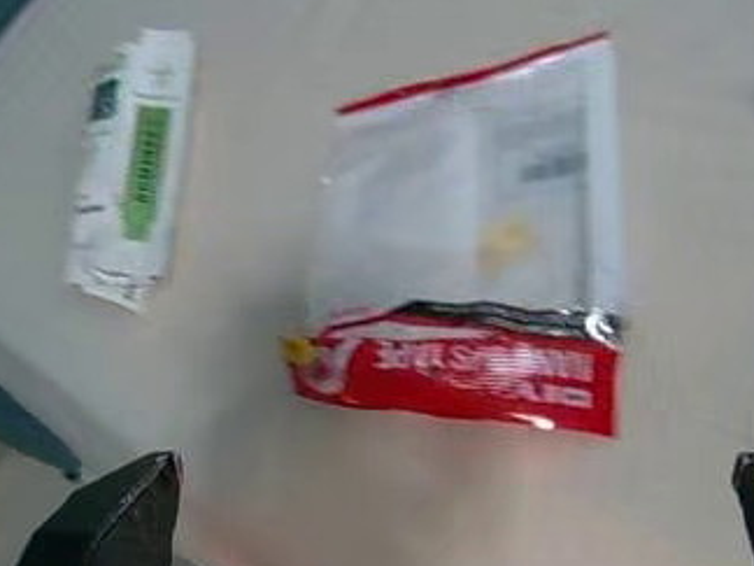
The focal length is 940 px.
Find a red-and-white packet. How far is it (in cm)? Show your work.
Location: (478, 241)
Opposite edges: (317, 220), (619, 236)
Size in pixels = √((619 - 317)² + (236 - 220)²) = 302 px
Actual size ≈ 13.0 cm
Depth = focal length × actual size / size in pixels = 940 × 13.0 / 302 = 40.5 cm
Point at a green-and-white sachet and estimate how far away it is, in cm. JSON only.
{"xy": [136, 166], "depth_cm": 44.5}
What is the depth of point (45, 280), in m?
0.447
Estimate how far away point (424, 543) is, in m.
0.337
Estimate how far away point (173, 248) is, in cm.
43.1
